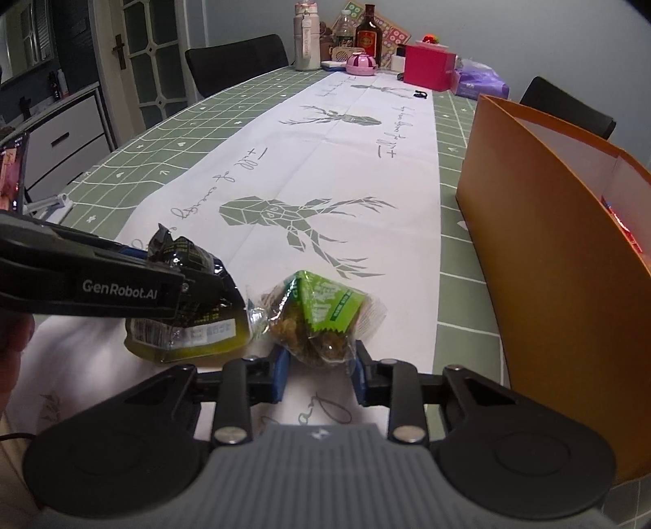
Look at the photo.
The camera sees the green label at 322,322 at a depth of 13 cm.
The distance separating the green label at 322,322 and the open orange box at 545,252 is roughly 13 cm.
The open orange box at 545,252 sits 13 cm from the camera.
